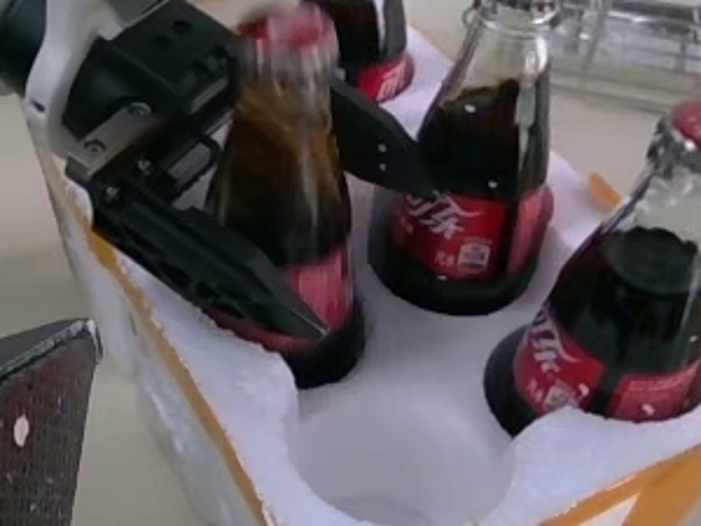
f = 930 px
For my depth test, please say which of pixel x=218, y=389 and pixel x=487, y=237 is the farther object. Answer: pixel x=487, y=237
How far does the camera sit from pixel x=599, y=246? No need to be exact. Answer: 27 cm
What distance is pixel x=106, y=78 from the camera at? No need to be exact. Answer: 27 cm
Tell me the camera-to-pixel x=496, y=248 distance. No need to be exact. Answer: 32 cm
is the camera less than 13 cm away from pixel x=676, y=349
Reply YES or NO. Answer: NO
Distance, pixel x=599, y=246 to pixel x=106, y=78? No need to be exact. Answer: 15 cm
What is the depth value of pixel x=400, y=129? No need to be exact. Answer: 32 cm
